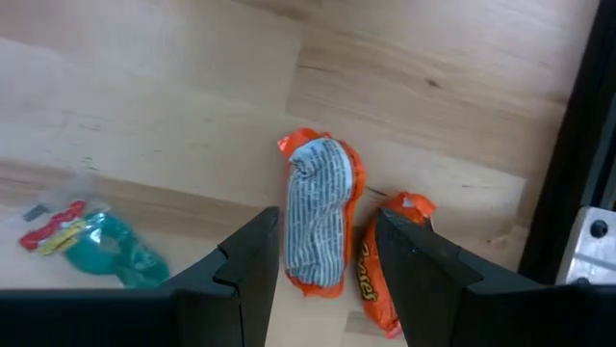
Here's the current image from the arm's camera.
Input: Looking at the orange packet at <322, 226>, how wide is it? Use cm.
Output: The breadth of the orange packet at <322, 226> is about 2.9 cm.
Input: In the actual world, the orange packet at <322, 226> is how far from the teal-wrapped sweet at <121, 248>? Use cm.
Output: The distance from the orange packet at <322, 226> to the teal-wrapped sweet at <121, 248> is 8.3 cm.
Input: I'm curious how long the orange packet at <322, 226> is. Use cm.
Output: Physically, the orange packet at <322, 226> is about 7.1 cm in length.
